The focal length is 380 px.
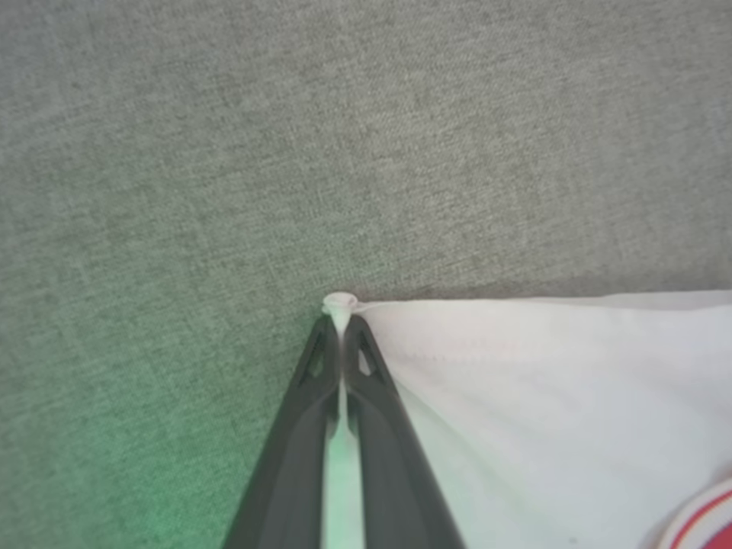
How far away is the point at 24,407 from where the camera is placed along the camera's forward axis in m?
0.09

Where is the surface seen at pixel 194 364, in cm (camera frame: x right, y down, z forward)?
(-4.5, 2.4, 9.7)

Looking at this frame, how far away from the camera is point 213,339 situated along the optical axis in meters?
0.10

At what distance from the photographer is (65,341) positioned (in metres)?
0.09

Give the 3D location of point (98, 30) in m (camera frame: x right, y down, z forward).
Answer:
(-0.067, -0.062, 0.087)

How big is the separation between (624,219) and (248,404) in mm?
120

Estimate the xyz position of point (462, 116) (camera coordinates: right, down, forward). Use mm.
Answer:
(26, -43, 102)

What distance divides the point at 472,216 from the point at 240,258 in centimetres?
6.4

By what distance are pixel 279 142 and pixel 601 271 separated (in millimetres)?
99

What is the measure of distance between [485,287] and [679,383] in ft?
0.24

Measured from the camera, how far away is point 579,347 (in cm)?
11.3

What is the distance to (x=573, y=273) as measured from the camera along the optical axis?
4.38 inches

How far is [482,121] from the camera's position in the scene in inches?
4.06

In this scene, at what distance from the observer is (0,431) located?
91 mm

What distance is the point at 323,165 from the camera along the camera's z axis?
98 mm

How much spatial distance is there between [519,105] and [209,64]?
0.275ft

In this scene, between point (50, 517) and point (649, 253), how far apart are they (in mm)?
187

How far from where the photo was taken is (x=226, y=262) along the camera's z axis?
0.10 m
